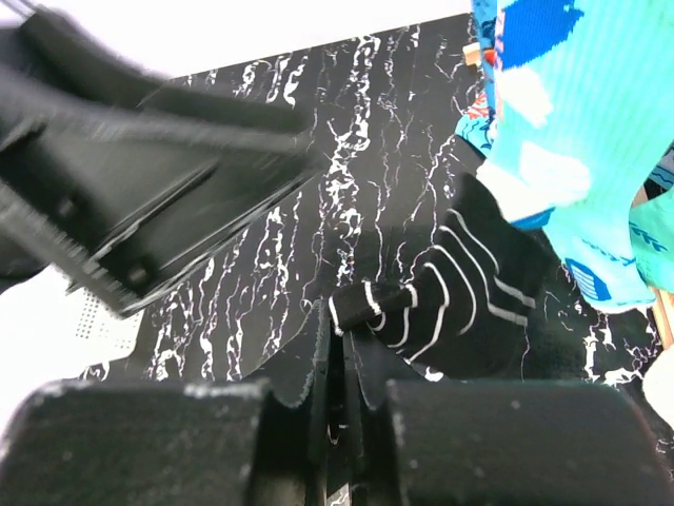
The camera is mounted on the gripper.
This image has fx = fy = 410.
**Question:** Depth estimate for the surface at column 57, row 356, please. Measure in millimeters. A rough figure will do.
**Answer:** 766 millimeters

**Question:** What is the distance between the camera and the surface at column 323, row 54? Measure in millimeters. A rough figure will do.
**Answer:** 701 millimeters

**Question:** distance camera the surface at column 468, row 147
Measure in millimeters. A rough figure will do.
**Answer:** 539 millimeters

**Question:** What's the 3D distance the surface at column 57, row 356 to the surface at column 411, row 267? Measure in millimeters. A rough figure will do.
**Answer:** 690 millimeters

**Question:** Between the surface at column 411, row 267 and the surface at column 203, row 313, which is further from where the shot was taken?
**Answer:** the surface at column 203, row 313

**Question:** Give the depth of the surface at column 236, row 229 relative to the camera. Measure in millimeters. A rough figure will do.
**Answer:** 151 millimeters

**Question:** If I'm looking through this camera, how far away is the surface at column 206, row 375? Measure in millimeters. A rough figure will do.
**Answer:** 609 millimeters

**Question:** how far between the surface at column 236, row 229 and the surface at column 323, row 54
Measure in millimeters. A rough figure will do.
**Answer:** 645 millimeters

